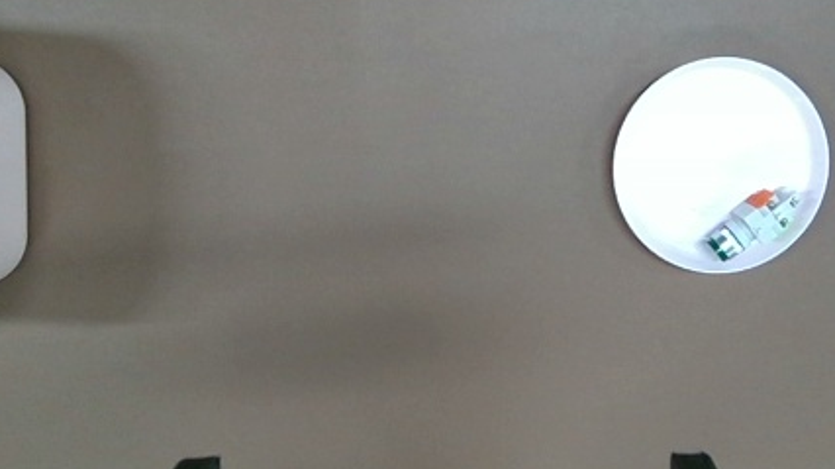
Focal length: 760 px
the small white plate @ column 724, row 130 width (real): 183 millimetres
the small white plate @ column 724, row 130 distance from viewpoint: 653 millimetres
